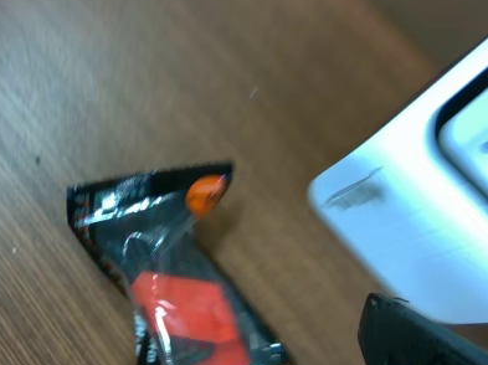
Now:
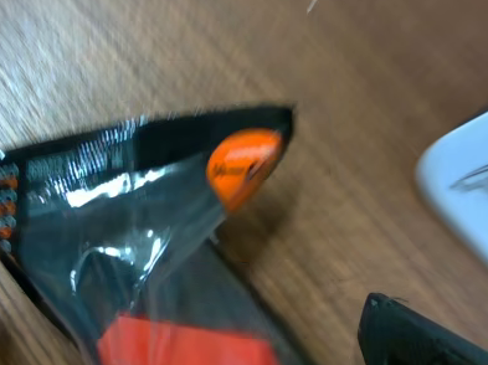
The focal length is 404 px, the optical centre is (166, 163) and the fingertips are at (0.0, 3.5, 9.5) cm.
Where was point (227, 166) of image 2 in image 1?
[196, 195]
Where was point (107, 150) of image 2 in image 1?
[136, 187]
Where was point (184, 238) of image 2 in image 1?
[175, 232]
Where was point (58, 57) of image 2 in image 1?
[101, 127]
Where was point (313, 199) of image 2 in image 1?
[250, 212]
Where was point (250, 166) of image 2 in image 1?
[208, 195]
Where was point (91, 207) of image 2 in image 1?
[129, 216]
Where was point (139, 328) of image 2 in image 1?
[153, 275]
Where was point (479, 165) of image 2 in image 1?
[335, 192]
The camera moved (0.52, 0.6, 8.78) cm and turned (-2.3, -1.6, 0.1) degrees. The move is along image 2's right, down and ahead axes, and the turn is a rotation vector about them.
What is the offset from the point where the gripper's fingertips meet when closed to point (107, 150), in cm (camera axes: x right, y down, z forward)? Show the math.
In image 1: (136, 187)
Lens distortion: small
Corrected for the turn = (136, 187) rotated by (2.3, 1.6, -0.1) degrees = (147, 171)
Parallax in x = 147 − 107 = 40 px
Pixels from centre = 147 − 166 = -19 px
Depth = (focal length × move right − pixels from centre × move ahead) ÷ parallax = (404 × 0.52 − (-19) × 8.78) ÷ 40 = (210.08 − (-166.82)) ÷ 40 = 376.9 ÷ 40 = 9.4 cm
Right of the camera = (x − centre x) × depth ÷ focal length = (107 − 166) × 9.4 ÷ 404 = -1.4 cm
Down from the camera = (y − centre y) × depth ÷ focal length = (150 − 163) × 9.4 ÷ 404 = -0.3 cm
Offset = (right, down, depth) − fingertips = (-1.4, -0.3, 9.4) − (0.0, 3.5, 9.5) = (-1.4, -3.8, -0.1) cm
Between the fingers? no
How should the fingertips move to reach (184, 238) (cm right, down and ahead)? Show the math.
In image 1: (175, 232)
Lens distortion: small
Corrected for the turn = (175, 232) rotated by (2.3, 1.6, -0.1) degrees = (186, 215)
Parallax in y = 215 − 238 = -23 px
Pixels from centre = 215 − 163 = 52 px
Depth = (focal length × move down − pixels from centre × move ahead) ÷ parallax = (404 × 0.6 − 52 × 8.78) ÷ (-23) = (242.4 − 456.56) ÷ (-23) = -214.16 ÷ (-23) = 9.3 cm
Right of the camera = (x − centre x) × depth ÷ focal length = (184 − 166) × 9.3 ÷ 404 = 0.4 cm
Down from the camera = (y − centre y) × depth ÷ focal length = (238 − 163) × 9.3 ÷ 404 = 1.7 cm
Offset = (right, down, depth) − fingertips = (0.4, 1.7, 9.3) − (0.0, 3.5, 9.5) = (0.4, -1.8, -0.2) cm
Between the fingers? maybe
